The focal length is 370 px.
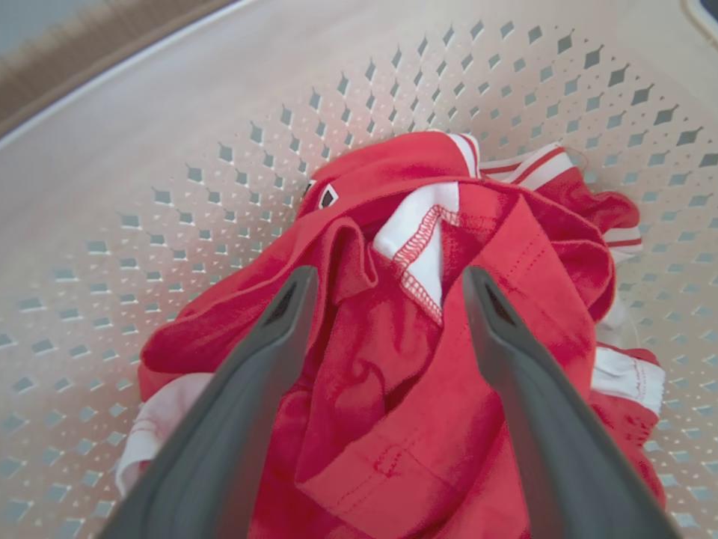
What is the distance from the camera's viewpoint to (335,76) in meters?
0.124

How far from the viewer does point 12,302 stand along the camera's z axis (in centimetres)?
9.3

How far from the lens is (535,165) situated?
0.601ft

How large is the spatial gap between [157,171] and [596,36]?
16.8 cm

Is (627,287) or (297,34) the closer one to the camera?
(297,34)

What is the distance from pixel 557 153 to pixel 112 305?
20.2 cm

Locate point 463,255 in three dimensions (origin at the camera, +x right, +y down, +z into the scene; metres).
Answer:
(0.038, -0.005, 0.131)

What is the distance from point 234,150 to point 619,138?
16.6 centimetres

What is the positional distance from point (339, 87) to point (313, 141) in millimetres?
23

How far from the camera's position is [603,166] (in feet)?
0.556

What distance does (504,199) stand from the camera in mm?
129

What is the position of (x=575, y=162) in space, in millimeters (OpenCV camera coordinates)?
(110, -55, 177)

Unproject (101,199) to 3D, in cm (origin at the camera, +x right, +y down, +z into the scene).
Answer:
(-6.9, -1.9, 9.8)

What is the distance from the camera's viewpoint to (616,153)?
6.36 inches

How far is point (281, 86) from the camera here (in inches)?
4.45

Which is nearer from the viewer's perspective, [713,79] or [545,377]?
[545,377]

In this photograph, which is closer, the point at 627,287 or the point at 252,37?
the point at 252,37

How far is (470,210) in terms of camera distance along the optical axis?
0.423 ft

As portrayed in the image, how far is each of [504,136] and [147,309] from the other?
0.187 metres

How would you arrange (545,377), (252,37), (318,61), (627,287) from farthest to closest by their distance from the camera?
(627,287) > (318,61) > (252,37) > (545,377)

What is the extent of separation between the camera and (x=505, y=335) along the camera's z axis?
0.082 metres

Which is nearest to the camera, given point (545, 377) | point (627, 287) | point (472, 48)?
point (545, 377)

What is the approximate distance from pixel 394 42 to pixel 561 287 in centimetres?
10.7
